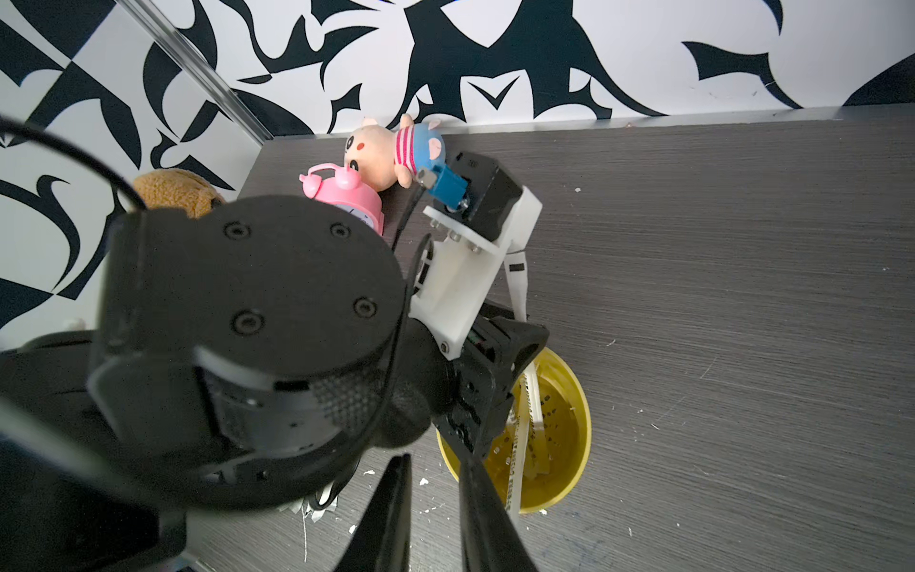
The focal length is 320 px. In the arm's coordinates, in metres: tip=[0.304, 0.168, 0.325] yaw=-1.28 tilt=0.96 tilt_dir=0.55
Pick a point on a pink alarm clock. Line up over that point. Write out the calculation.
Pink alarm clock: at (344, 191)
Spot straight below the gripper: (536, 461)
Error right in the image ≈ -0.221 m
Error up in the image ≈ 0.323 m
Image right, in the arm's axes = (cos(yaw), sin(yaw)) = (cos(-1.28), sin(-1.28)) = (0.287, -0.958)
Image up, in the arm's axes = (-sin(yaw), cos(yaw)) = (0.958, 0.287)
Move = error right · image right + error up · image up = -0.221 · (0.287, -0.958) + 0.323 · (0.958, 0.287) = (0.246, 0.304) m
New position = tip + move = (0.304, 0.168) + (0.246, 0.304) = (0.550, 0.472) m
Distance to move = √(0.246² + 0.304²) = 0.391 m
Lined up already (within 0.02 m)? 0.391 ≥ 0.02, so no
